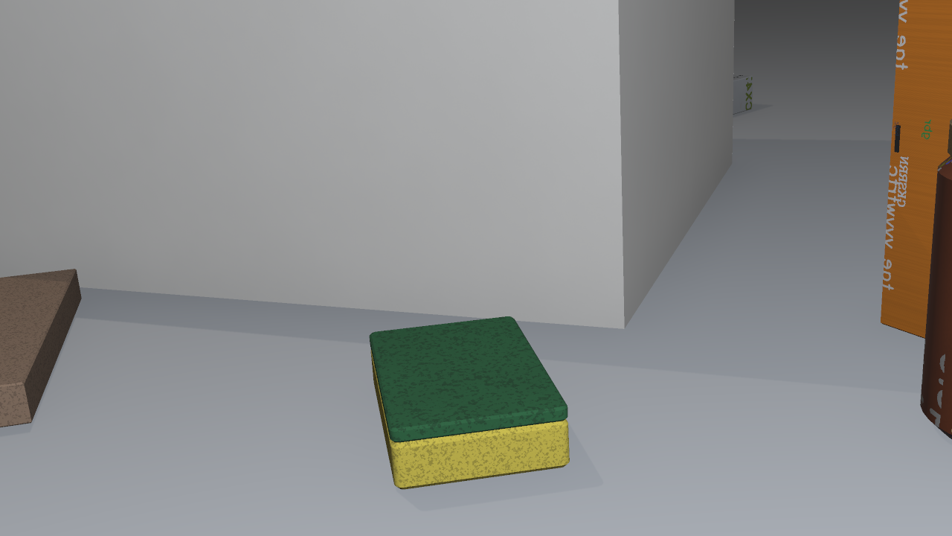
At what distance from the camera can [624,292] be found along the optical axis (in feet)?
1.78

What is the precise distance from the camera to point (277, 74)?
0.57 metres

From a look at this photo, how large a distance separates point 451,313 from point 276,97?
15.4cm

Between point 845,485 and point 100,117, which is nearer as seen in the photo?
point 845,485

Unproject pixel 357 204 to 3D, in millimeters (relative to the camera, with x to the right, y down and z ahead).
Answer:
(-66, -35, 582)

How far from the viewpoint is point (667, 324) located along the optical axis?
0.55m

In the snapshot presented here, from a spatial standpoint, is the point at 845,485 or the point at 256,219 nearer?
the point at 845,485

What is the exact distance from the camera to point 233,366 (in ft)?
1.74

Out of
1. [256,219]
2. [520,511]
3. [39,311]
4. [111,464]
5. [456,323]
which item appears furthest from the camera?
[256,219]

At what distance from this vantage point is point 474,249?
565mm

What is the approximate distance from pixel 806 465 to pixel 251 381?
0.854 feet

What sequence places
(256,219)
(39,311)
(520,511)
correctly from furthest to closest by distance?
(256,219), (39,311), (520,511)

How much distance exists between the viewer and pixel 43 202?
0.66 meters

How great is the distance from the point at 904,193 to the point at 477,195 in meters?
0.21

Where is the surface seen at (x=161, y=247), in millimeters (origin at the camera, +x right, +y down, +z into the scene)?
(-192, -12, 641)

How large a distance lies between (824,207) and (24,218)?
54.2cm

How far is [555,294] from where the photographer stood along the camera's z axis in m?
0.56

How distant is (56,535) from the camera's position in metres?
0.39

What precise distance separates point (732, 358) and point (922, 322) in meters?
0.10

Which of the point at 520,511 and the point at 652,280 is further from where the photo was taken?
the point at 652,280

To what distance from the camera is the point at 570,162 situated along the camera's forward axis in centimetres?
53.0

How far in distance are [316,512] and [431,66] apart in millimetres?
249

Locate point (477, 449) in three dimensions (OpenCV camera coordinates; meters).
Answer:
(0.000, 0.069, 0.400)
